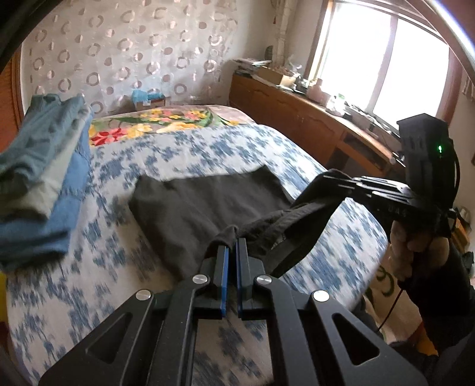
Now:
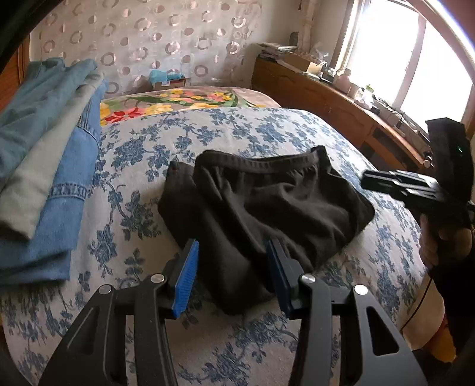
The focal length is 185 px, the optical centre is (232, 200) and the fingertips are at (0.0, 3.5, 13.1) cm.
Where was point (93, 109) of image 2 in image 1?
[84, 136]
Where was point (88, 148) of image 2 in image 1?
[83, 165]
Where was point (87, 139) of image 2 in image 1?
[82, 159]
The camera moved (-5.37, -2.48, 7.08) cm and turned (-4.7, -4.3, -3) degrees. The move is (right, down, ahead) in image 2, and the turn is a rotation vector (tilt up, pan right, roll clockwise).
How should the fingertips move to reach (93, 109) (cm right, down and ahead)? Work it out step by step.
Match in image 1: (84, 136)
Lens distortion: too large to triangulate
Estimated depth ≈ 14.8 cm
Right of the camera ≈ -16.3 cm
Down from the camera ≈ -10.6 cm
Offset = (right, down, depth) − fingertips = (-16.3, -10.6, 14.8) − (0.0, 3.5, 13.1) = (-16.3, -14.1, 1.7) cm
Would closing now pinch that exact spot? no
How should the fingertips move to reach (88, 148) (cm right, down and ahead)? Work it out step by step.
Match in image 1: (83, 165)
Lens distortion: too large to triangulate
Estimated depth ≈ 13.4 cm
Right of the camera ≈ -14.1 cm
Down from the camera ≈ -5.2 cm
Offset = (right, down, depth) − fingertips = (-14.1, -5.2, 13.4) − (0.0, 3.5, 13.1) = (-14.1, -8.7, 0.3) cm
Would closing now pinch that exact spot? no
